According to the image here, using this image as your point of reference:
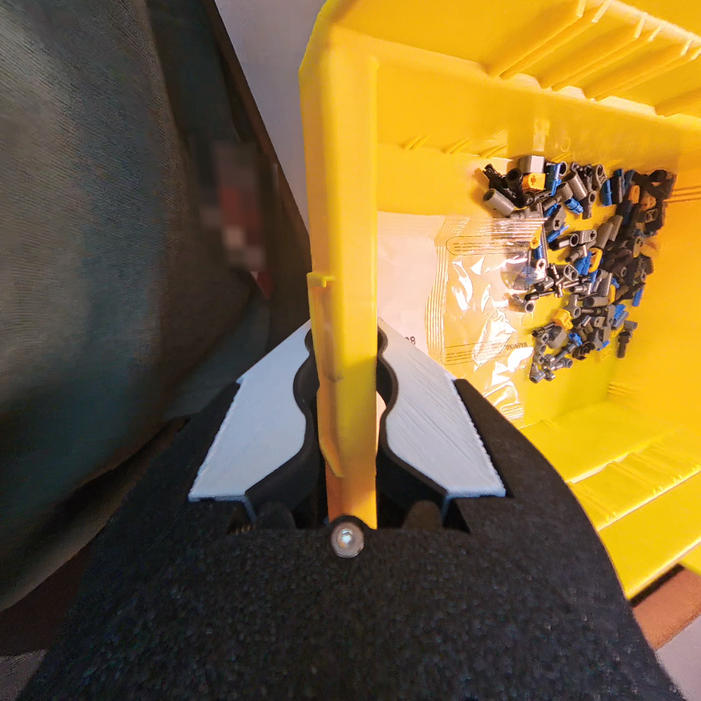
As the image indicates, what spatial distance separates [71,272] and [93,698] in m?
0.13

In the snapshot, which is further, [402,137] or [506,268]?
[506,268]

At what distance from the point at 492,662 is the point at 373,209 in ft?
0.34

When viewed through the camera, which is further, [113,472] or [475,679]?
[113,472]

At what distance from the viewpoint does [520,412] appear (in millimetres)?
239

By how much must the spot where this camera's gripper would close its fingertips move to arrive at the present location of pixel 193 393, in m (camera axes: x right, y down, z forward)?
(-0.096, 0.040, 0.027)

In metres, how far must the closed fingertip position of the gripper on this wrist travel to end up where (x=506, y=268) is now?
0.12

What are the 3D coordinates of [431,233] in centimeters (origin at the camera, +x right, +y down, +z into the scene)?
(4.7, -6.8, 17.0)

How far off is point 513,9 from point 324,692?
0.462 ft

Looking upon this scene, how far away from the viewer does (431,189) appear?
0.16 metres

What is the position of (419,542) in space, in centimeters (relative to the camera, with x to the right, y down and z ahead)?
(1.2, 3.4, 5.1)

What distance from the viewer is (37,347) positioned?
10.9 cm

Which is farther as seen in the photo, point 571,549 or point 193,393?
point 193,393

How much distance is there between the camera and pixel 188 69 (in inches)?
5.33

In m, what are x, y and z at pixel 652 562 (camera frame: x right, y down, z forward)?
(0.156, 0.109, 0.152)

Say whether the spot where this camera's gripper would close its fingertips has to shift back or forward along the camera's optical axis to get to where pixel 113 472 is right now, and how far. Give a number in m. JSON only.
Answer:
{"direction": "forward", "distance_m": 0.025}

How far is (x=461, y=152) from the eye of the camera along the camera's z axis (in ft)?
0.50

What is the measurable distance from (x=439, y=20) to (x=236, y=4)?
11.6cm

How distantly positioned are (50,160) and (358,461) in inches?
6.05

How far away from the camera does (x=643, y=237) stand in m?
0.23

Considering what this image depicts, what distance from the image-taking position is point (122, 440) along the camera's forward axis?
0.15 m

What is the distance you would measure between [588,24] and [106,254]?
6.86 inches

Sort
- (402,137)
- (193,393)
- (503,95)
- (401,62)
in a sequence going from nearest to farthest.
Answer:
(401,62), (503,95), (402,137), (193,393)

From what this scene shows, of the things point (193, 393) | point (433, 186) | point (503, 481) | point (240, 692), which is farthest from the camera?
point (193, 393)

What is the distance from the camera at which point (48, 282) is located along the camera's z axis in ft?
0.35

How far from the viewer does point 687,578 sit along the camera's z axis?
1.092ft

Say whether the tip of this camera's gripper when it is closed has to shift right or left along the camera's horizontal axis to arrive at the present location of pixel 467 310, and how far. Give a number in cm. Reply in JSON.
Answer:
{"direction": "right", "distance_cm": 7.7}
